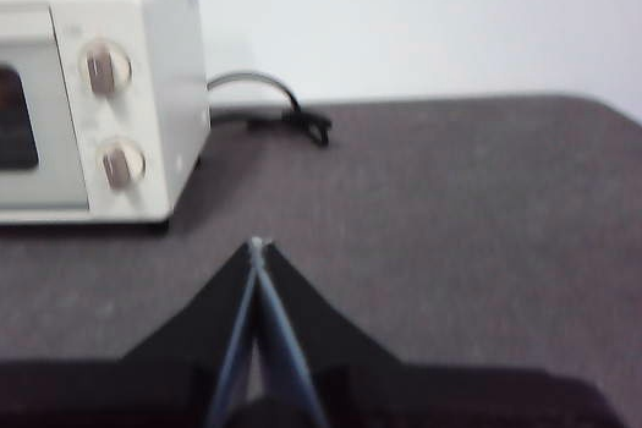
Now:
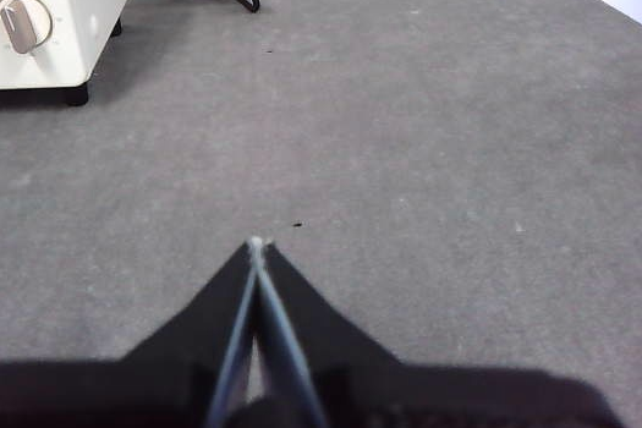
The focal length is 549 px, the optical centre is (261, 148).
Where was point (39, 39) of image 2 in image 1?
[132, 179]
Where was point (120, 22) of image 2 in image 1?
[200, 157]
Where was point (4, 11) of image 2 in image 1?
[105, 155]
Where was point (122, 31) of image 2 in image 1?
[201, 164]
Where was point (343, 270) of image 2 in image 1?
hidden
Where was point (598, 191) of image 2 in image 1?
out of view
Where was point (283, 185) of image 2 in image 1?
hidden
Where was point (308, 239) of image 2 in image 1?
hidden
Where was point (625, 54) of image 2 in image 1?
out of view
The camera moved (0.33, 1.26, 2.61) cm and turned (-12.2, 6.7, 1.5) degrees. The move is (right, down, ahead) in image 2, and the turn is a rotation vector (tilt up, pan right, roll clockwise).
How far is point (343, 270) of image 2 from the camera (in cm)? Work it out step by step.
Same point in image 1: hidden, so can't triangulate
Depth by eye ≈ 28.8 cm
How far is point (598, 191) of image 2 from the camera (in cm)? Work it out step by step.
Same point in image 1: out of view, so can't triangulate
Depth by eye ≈ 33.9 cm
